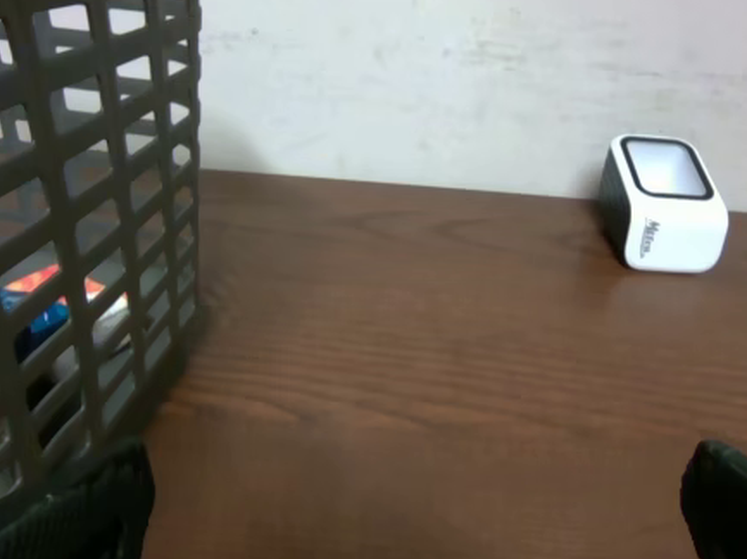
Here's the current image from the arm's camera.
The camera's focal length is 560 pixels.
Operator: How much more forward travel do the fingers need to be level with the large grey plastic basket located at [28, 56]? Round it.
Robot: 10 cm
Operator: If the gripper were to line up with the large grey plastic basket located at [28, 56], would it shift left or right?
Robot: left
